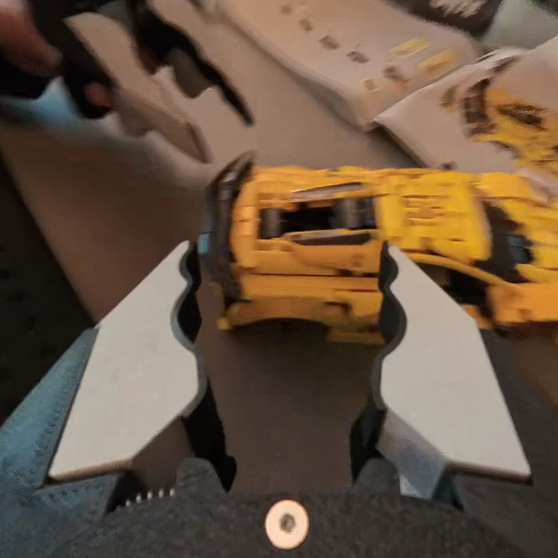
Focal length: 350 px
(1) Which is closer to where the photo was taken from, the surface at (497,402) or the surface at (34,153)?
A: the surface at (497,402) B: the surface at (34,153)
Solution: A
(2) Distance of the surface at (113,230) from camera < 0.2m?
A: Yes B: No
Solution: B
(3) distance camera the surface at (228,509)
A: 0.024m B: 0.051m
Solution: B
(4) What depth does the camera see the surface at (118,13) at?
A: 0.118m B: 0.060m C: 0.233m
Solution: C
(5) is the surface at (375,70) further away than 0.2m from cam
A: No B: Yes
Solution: B
